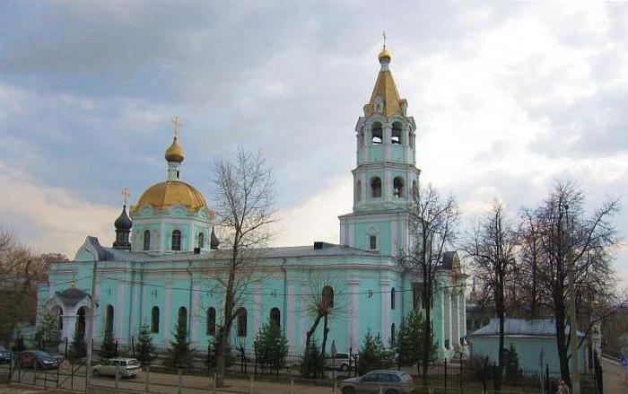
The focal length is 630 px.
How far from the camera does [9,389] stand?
1056 inches

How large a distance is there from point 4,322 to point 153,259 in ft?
42.4

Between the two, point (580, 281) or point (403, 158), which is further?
point (403, 158)

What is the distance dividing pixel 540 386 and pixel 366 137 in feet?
72.3

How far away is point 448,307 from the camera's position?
156 ft

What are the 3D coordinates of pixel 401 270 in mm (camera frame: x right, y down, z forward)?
(5968, 5019, 43031)

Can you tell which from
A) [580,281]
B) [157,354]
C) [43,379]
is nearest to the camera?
[580,281]

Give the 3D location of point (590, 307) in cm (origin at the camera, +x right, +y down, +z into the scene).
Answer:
(1092, 435, 2488)

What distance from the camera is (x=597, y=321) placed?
25.0 meters

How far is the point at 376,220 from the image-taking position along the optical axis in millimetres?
44281

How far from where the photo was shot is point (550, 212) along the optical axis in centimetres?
2572

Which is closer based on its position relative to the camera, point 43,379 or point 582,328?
point 43,379

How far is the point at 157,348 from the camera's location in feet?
153

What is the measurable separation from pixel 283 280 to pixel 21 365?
55.4ft

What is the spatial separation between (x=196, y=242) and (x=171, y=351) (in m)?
21.8

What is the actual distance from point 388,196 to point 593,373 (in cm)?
1741

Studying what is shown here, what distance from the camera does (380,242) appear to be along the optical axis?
145ft

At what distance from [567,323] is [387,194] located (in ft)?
57.9

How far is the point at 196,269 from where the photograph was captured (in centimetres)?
4650

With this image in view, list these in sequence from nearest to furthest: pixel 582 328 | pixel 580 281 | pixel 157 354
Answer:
pixel 580 281 < pixel 582 328 < pixel 157 354

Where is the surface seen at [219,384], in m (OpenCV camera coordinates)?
(-4.18, 8.28, 27.86)

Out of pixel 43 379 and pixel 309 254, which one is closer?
pixel 43 379

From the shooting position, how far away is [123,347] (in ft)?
155
